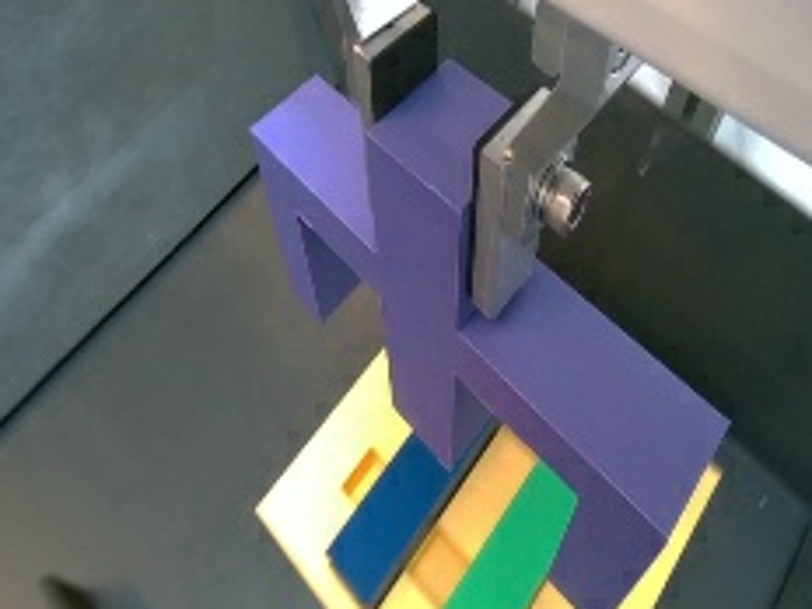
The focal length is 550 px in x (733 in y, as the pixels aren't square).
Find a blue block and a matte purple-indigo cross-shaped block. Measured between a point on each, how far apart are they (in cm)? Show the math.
Blue block: pixel (390, 523), depth ~ 34.7 cm
Matte purple-indigo cross-shaped block: pixel (386, 208), depth ~ 14.2 cm
Difference in the image plane ~ 11.2 cm
Depth difference = 34.7 - 14.2 = 20.5 cm
Straight-line distance = sqrt(difference in the image plane**2 + depth difference**2) = sqrt(11.2**2 + 20.5**2) = 23.4 cm
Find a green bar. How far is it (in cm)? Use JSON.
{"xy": [502, 582], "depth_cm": 33.3}
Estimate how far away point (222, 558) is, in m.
0.422
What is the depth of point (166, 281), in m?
0.517
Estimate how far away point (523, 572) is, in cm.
33.5
